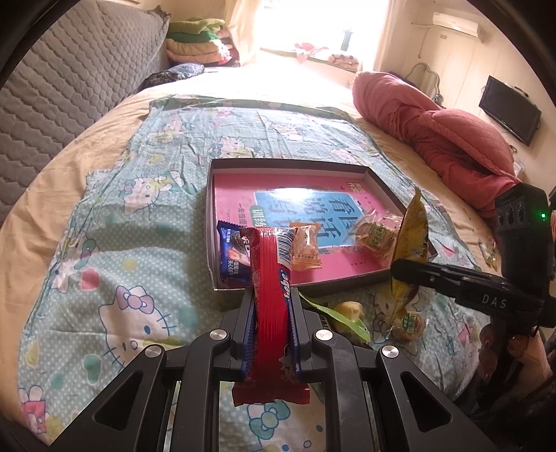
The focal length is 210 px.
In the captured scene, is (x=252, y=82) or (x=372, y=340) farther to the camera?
(x=252, y=82)

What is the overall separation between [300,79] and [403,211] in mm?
1389

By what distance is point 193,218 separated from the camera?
0.839 feet

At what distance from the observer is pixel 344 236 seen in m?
0.28

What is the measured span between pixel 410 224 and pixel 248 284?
0.499ft

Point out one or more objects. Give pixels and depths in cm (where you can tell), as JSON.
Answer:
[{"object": "bed", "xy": [52, 195]}, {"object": "Hello Kitty sheet", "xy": [115, 250], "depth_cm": 20.8}, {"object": "pink quilt", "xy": [445, 136], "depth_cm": 51.2}]

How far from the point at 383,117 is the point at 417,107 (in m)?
0.17

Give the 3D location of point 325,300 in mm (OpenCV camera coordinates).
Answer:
(54, 64, 213)

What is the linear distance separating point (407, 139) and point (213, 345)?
957 millimetres

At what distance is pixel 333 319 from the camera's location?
0.15 meters

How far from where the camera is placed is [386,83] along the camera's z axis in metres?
0.59

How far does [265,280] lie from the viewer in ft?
0.35

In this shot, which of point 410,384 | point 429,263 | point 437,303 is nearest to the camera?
point 410,384

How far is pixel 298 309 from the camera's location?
97 mm

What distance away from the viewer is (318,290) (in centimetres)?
20.0

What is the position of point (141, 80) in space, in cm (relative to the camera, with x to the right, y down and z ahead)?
(-68.9, -82.7, 72.7)

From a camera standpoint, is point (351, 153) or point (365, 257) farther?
point (351, 153)

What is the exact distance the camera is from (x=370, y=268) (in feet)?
0.81
